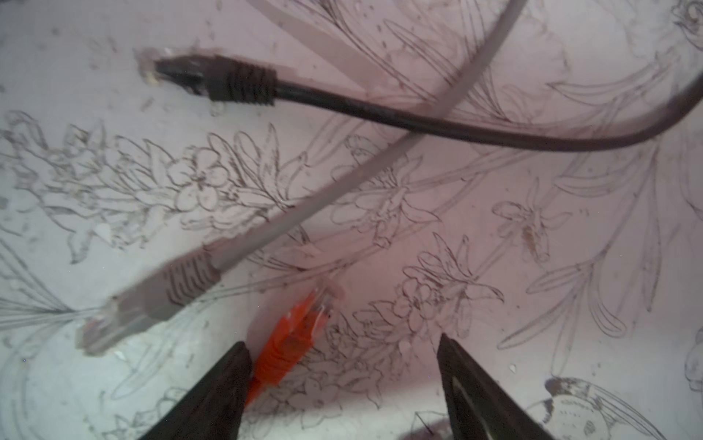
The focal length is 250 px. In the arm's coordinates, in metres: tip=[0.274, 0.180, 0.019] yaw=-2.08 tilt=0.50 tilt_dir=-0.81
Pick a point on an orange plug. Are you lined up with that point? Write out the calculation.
Orange plug: pixel (300, 339)
Going straight down, the gripper lands at: (337, 341)
Error right in the image ≈ -0.015 m
Error up in the image ≈ 0.006 m
Image right, in the arm's axes = (cos(yaw), sin(yaw)) = (cos(-2.08), sin(-2.08)) = (-0.487, -0.873)
Image up, in the arm's axes = (-sin(yaw), cos(yaw)) = (0.873, -0.487)
Move = error right * image right + error up * image up = -0.015 * (-0.487, -0.873) + 0.006 * (0.873, -0.487) = (0.013, 0.010) m
Goal = tip + move = (0.274, 0.180) + (0.013, 0.010) = (0.287, 0.190) m
Length of the move = sqrt(0.013^2 + 0.010^2) = 0.016 m
Lined up (within 0.02 m)? 0.016 < 0.02, so yes
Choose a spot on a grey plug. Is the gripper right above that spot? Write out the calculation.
Grey plug: pixel (152, 301)
Going straight down, the gripper lands at: (337, 341)
Error right in the image ≈ -0.069 m
Error up in the image ≈ 0.020 m
Image right, in the arm's axes = (cos(yaw), sin(yaw)) = (cos(-2.08), sin(-2.08)) = (-0.487, -0.873)
Image up, in the arm's axes = (-sin(yaw), cos(yaw)) = (0.873, -0.487)
Move = error right * image right + error up * image up = -0.069 * (-0.487, -0.873) + 0.020 * (0.873, -0.487) = (0.051, 0.050) m
Goal = tip + move = (0.274, 0.180) + (0.051, 0.050) = (0.325, 0.230) m
Length of the move = sqrt(0.051^2 + 0.050^2) = 0.071 m
Lined up (within 0.02 m)? 0.071 >= 0.02, so no
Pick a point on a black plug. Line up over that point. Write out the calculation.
Black plug: pixel (213, 77)
Going straight down, the gripper lands at: (337, 341)
Error right in the image ≈ -0.044 m
Error up in the image ≈ 0.092 m
Image right, in the arm's axes = (cos(yaw), sin(yaw)) = (cos(-2.08), sin(-2.08)) = (-0.487, -0.873)
Image up, in the arm's axes = (-sin(yaw), cos(yaw)) = (0.873, -0.487)
Move = error right * image right + error up * image up = -0.044 * (-0.487, -0.873) + 0.092 * (0.873, -0.487) = (0.102, -0.006) m
Goal = tip + move = (0.274, 0.180) + (0.102, -0.006) = (0.376, 0.174) m
Length of the move = sqrt(0.102^2 + (-0.006)^2) = 0.102 m
Lined up before the move (within 0.02 m)? 0.102 >= 0.02, so no
